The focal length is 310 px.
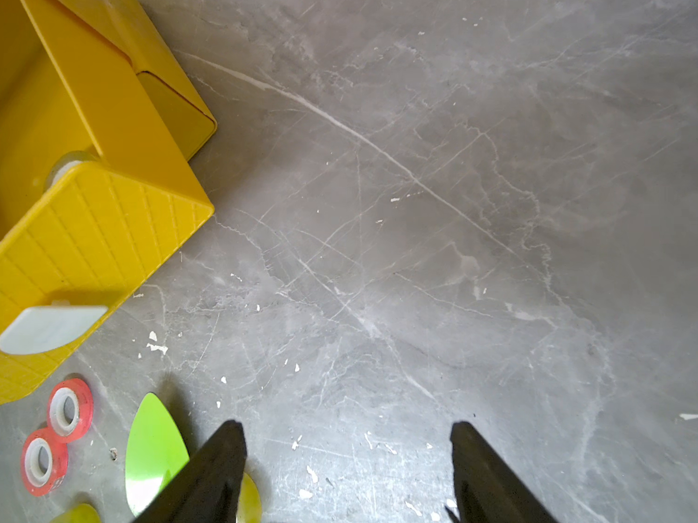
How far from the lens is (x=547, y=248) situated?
190 mm

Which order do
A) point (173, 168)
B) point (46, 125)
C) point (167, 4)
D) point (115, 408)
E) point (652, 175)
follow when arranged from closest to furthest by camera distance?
point (173, 168)
point (652, 175)
point (46, 125)
point (115, 408)
point (167, 4)

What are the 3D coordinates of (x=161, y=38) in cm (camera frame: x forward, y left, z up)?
(27.9, 17.1, 18.9)

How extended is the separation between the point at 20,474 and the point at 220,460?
1.313 feet

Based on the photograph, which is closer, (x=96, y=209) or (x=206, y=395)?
(x=96, y=209)

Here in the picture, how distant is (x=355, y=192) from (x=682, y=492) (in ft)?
0.766

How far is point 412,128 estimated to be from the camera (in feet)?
0.724

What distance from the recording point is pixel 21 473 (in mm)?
304

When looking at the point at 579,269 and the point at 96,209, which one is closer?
the point at 96,209

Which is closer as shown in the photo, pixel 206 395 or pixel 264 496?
pixel 264 496

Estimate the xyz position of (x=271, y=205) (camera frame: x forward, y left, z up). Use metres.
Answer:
(0.249, 0.061, 0.042)

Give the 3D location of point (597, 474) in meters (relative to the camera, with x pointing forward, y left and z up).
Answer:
(0.173, -0.133, -0.107)

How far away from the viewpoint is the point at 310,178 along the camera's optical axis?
0.241 metres

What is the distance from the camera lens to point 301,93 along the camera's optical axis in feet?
0.822

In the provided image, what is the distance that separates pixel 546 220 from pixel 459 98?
9.3cm

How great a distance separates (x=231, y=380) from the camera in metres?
0.244

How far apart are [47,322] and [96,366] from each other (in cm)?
18.4

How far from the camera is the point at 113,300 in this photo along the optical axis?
0.577ft

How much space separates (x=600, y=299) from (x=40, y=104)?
0.378 meters

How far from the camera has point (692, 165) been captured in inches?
6.84

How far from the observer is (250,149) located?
0.853 feet

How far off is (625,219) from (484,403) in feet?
0.413

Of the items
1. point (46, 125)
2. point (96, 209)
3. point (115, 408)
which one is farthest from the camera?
point (115, 408)
